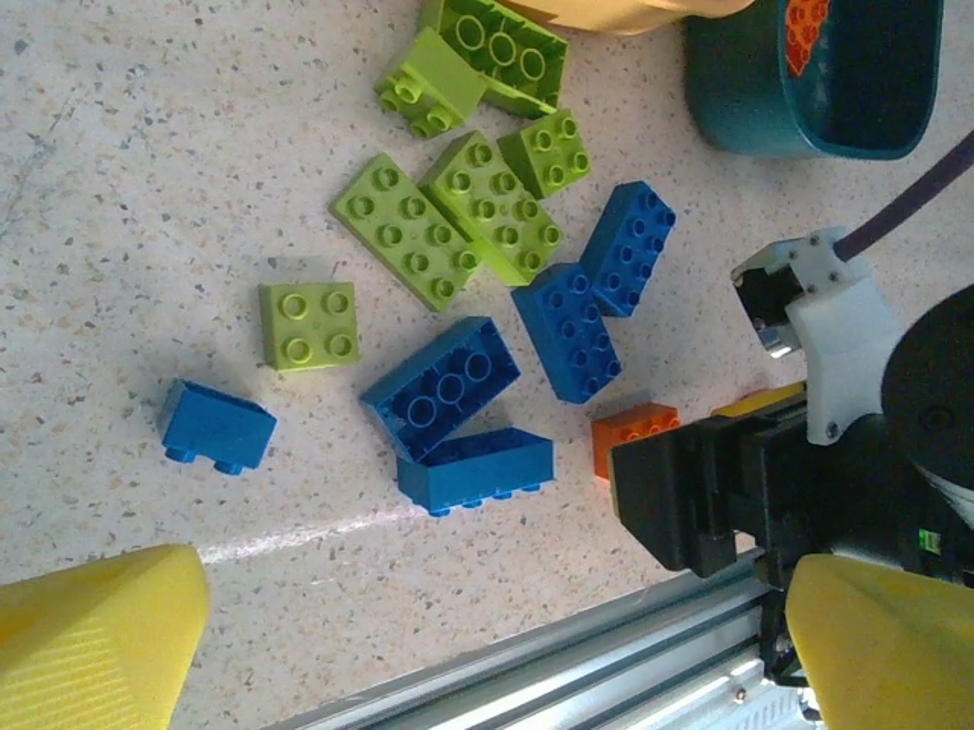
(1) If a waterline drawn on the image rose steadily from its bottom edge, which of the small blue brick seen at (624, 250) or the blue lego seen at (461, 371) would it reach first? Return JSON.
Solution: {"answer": "the blue lego"}
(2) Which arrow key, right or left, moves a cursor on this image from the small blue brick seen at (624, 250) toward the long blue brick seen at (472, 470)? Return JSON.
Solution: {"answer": "left"}
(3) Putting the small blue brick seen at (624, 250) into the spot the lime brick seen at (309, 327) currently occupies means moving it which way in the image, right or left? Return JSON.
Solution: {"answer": "left"}
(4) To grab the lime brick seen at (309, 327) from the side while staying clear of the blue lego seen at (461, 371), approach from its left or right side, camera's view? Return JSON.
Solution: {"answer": "left"}
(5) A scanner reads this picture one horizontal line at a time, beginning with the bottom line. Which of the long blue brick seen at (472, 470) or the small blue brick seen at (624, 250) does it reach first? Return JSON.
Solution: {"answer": "the long blue brick"}
